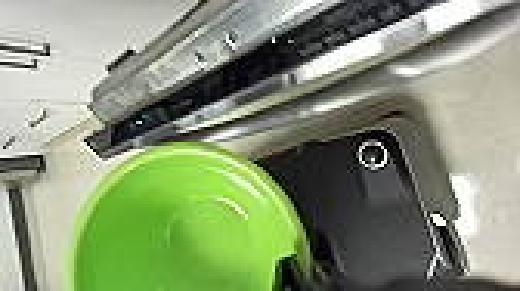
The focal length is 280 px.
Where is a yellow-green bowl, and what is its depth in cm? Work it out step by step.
Position in the image: (187, 221)
Opposite edges: (78, 216), (298, 216)
Span in pixels = 298 - 78 = 220 px
Physical span ≈ 15.6 cm
Depth = focal length * physical span / span in pixels = 280 * 15.6 / 220 = 19.9 cm
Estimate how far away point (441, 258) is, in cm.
47.9
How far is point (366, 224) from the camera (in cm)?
55.5
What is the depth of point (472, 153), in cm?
68.5
